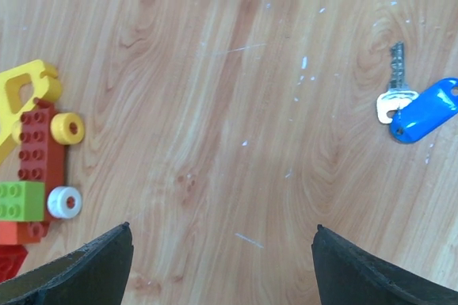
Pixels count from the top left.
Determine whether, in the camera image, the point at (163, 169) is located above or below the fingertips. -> above
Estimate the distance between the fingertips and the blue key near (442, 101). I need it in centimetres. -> 16 cm
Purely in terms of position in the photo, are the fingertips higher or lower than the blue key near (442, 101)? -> lower
